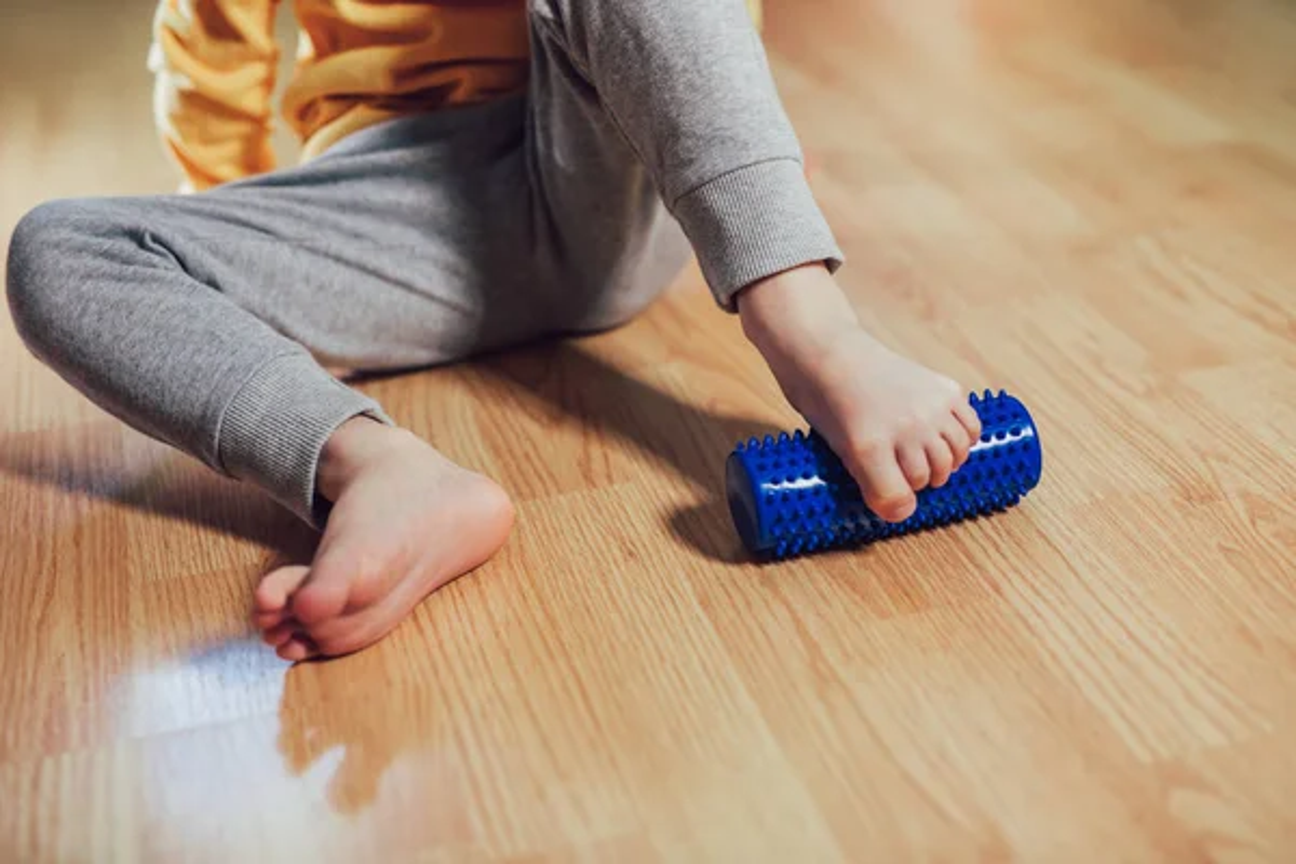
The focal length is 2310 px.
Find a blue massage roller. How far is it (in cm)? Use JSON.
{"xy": [834, 504], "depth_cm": 109.2}
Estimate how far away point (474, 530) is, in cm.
110.3
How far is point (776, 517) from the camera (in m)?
1.084
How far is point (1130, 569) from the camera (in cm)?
109.9
